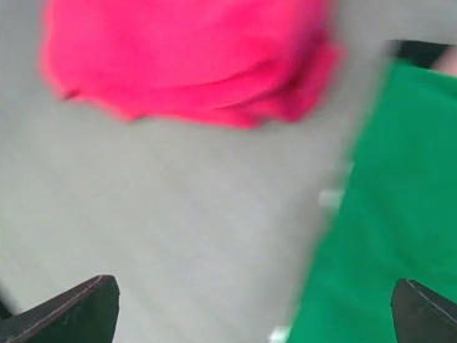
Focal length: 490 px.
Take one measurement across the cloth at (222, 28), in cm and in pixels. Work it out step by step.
Actual size ≈ 18.6 cm
Edge pixels: (45, 28), (327, 28)
Size in pixels = 327 − 45 = 282 px
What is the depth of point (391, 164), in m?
0.246
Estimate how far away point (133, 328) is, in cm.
36.7
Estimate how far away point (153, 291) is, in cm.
36.1
